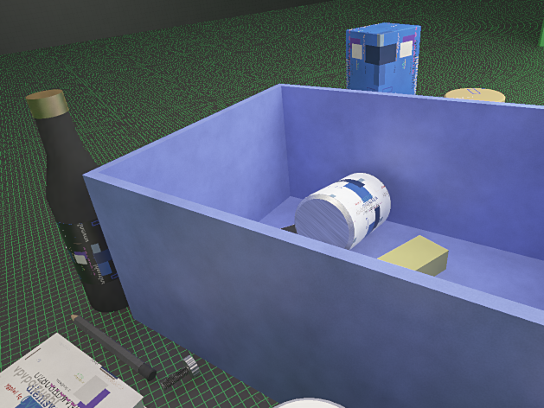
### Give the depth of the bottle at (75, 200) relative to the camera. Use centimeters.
Roughly 38.8 cm.

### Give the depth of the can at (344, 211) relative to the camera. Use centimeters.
Roughly 43.1 cm.

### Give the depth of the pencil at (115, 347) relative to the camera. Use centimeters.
Roughly 39.9 cm.

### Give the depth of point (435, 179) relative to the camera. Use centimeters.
Roughly 48.7 cm.

